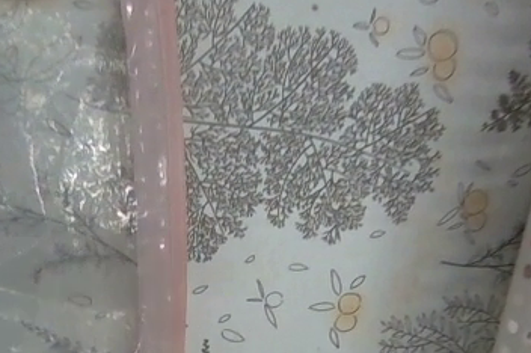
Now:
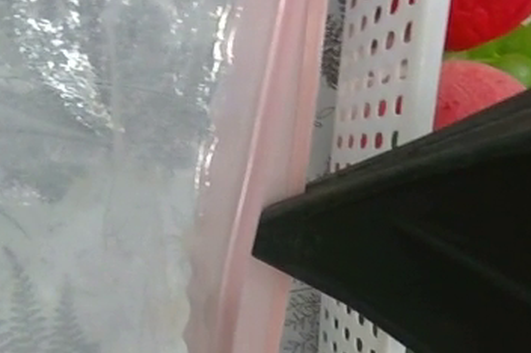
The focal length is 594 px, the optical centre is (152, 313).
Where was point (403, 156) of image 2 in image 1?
moved
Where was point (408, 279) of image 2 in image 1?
moved
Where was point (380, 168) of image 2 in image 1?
moved
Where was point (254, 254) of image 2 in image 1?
moved
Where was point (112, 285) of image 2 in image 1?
out of view
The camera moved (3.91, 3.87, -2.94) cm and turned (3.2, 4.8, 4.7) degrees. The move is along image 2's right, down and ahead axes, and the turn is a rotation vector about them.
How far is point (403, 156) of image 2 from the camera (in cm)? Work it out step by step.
In image 1: it moved, so can't triangulate
Depth ~ 12.0 cm
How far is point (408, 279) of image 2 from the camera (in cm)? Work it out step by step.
In image 1: it moved, so can't triangulate
Depth ~ 12.1 cm
